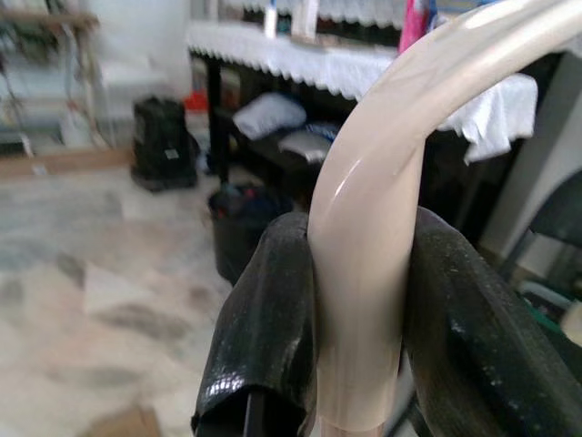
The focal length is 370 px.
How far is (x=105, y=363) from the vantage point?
0.915 m

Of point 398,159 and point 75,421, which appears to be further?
point 75,421

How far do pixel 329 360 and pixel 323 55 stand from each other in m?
1.144

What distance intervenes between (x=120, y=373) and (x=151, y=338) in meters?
0.116

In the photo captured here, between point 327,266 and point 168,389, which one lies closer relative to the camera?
point 327,266

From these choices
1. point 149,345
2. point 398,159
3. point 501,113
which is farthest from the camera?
point 149,345

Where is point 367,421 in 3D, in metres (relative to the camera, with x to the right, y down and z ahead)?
(0.021, 0.056, 0.098)

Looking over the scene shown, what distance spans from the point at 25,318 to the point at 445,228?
4.026 feet

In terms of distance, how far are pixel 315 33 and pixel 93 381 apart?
127.6cm

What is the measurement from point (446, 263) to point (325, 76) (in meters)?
1.133

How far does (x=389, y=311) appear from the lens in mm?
76

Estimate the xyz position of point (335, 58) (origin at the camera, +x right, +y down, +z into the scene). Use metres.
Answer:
(0.128, -0.446, 1.070)

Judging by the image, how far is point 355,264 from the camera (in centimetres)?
6.9

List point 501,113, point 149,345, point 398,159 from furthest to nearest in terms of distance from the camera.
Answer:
point 149,345, point 501,113, point 398,159

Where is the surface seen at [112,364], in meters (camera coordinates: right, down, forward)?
(-0.449, 0.385, 0.915)

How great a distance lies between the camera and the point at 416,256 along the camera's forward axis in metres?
0.070

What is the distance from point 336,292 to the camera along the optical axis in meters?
0.073

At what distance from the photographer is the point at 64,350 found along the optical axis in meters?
0.931

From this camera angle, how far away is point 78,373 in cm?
88.6

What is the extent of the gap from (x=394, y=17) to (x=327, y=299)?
1.282m

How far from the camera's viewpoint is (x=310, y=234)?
0.072 meters

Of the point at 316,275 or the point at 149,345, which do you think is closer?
the point at 316,275

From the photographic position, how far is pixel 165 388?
88.3cm
